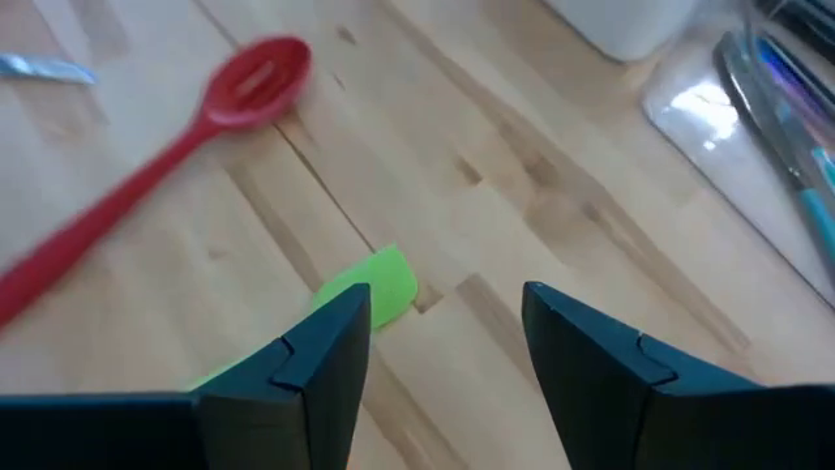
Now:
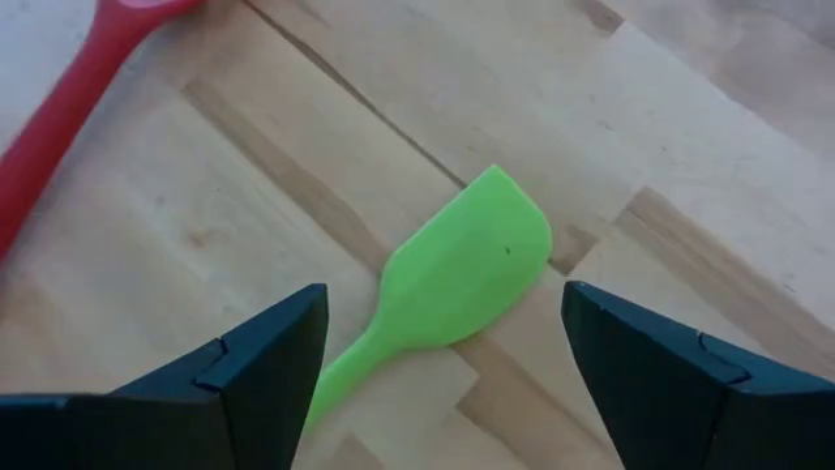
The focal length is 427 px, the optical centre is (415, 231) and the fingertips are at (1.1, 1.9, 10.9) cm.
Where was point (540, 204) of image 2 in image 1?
[414, 270]
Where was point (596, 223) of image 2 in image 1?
[444, 287]
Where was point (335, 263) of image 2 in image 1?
[291, 282]
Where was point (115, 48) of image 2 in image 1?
[194, 139]
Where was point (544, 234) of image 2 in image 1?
[413, 287]
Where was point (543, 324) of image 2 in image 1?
[410, 342]
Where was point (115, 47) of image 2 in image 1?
[194, 139]
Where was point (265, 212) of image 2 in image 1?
[258, 246]
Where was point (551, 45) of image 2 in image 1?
[439, 184]
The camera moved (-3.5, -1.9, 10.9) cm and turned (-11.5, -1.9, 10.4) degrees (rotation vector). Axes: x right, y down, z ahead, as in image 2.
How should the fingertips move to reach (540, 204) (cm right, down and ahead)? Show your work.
Match in image 1: (414, 270)
Lens distortion: small
With the camera's turn undone = (414, 270) rotated by (11.5, 1.9, -10.4) degrees = (427, 183)
Shift in x = 427 - 540 = -113 px
Pixels from centre = 427 - 415 = 12 px
Depth = (focal length × move right - pixels from centre × move ahead) / shift = (427 × (-3.5) - 12 × 10.9) / (-113) = (-1494.5 - 130.8) / (-113) = -1625.3 / (-113) = 14.4 cm
Right of the camera = (x - centre x) × depth / focal length = (540 - 415) × 14.4 / 427 = 4.2 cm
Down from the camera = (y - centre y) × depth / focal length = (204 - 231) × 14.4 / 427 = -0.9 cm
Offset = (right, down, depth) - fingertips = (4.2, -0.9, 14.4) - (1.1, 1.9, 10.9) = (3.1, -2.8, 3.5) cm
Would the fingertips close on that exact spot? no
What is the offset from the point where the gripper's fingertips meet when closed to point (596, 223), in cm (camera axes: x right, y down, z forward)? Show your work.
Match in image 1: (444, 287)
Lens distortion: small
With the camera's turn undone = (444, 287) rotated by (11.5, 1.9, -10.4) degrees = (460, 194)
Shift in x = 460 - 596 = -136 px
Pixels from centre = 460 - 415 = 45 px
Depth = (focal length × move right - pixels from centre × move ahead) / shift = (427 × (-3.5) - 45 × 10.9) / (-136) = (-1494.5 - 490.5) / (-136) = -1985 / (-136) = 14.6 cm
Right of the camera = (x - centre x) × depth / focal length = (596 - 415) × 14.6 / 427 = 6.2 cm
Down from the camera = (y - centre y) × depth / focal length = (223 - 231) × 14.6 / 427 = -0.3 cm
Offset = (right, down, depth) - fingertips = (6.2, -0.3, 14.6) - (1.1, 1.9, 10.9) = (5.1, -2.2, 3.7) cm
Would the fingertips close on that exact spot? no
